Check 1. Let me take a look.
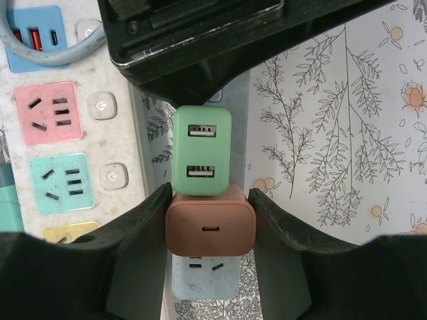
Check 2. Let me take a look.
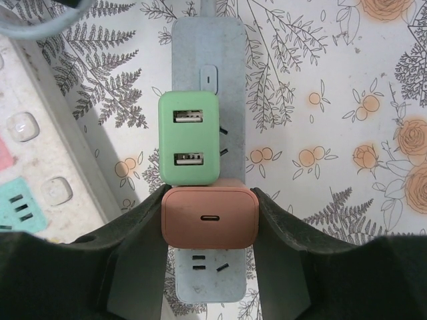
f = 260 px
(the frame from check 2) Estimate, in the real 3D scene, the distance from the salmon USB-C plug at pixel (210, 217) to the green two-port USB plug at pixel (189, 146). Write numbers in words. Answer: three centimetres
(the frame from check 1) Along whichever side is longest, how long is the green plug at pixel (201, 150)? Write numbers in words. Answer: four centimetres
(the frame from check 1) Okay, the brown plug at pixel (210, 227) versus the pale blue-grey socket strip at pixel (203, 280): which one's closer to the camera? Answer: the brown plug
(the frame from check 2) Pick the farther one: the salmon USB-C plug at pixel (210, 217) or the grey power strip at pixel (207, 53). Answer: the grey power strip
